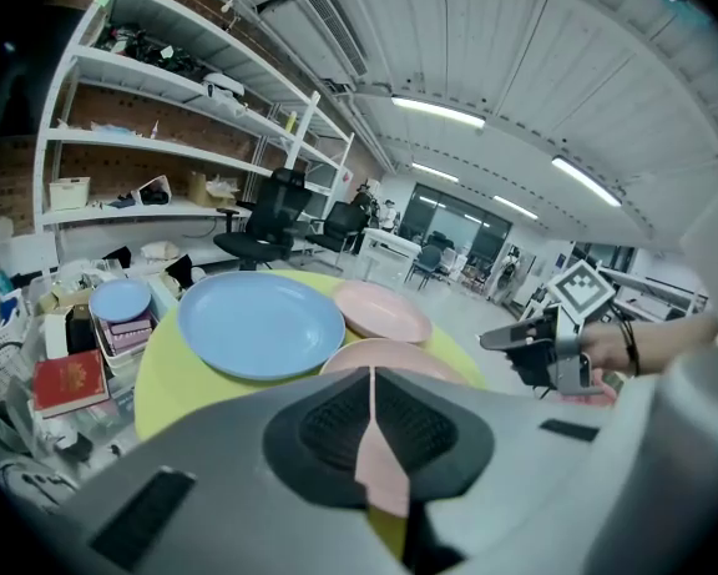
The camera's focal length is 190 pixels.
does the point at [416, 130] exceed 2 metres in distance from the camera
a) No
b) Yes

b

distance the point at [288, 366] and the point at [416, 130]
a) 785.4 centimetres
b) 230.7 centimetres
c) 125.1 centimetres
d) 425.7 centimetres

d

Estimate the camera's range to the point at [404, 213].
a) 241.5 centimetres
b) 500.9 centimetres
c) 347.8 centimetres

b

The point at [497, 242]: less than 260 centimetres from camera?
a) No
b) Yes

a

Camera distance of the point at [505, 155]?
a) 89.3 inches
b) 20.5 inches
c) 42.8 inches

a

